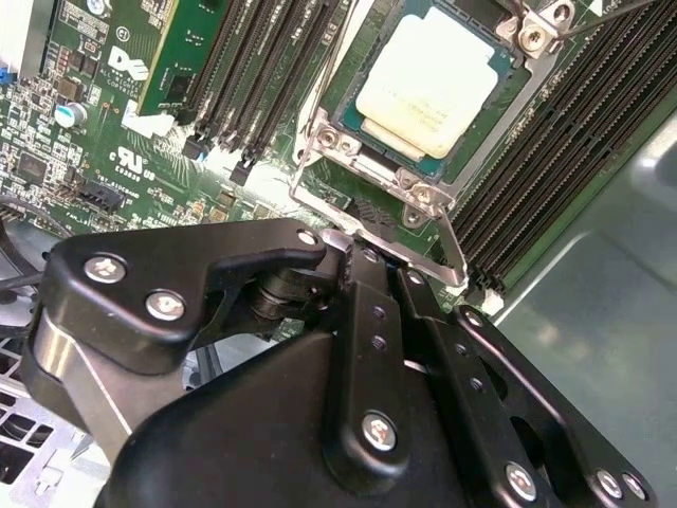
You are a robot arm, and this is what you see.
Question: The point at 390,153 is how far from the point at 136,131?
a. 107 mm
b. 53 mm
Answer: a

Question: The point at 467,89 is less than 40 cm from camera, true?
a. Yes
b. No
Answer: a

